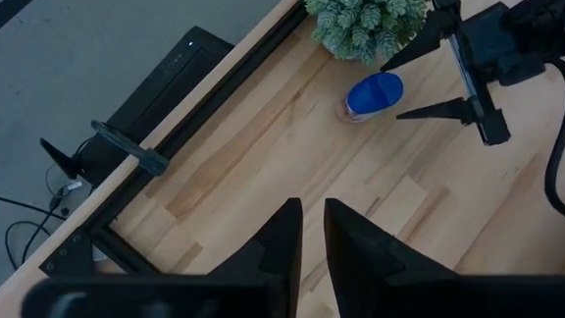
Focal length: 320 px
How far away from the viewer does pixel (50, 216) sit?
The photo places pixel (50, 216) at a depth of 1170 mm.
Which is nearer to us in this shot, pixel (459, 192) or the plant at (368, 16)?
When pixel (459, 192) and the plant at (368, 16) are compared by distance to the camera, the closer is the plant at (368, 16).
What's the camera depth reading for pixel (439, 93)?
The z-distance from the camera to pixel (439, 93) is 458 mm.
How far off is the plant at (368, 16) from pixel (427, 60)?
The Euclidean distance from pixel (427, 60) to the plant at (368, 16) measures 182 mm.
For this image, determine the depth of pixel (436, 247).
The camera depth at pixel (436, 247) is 436 mm.
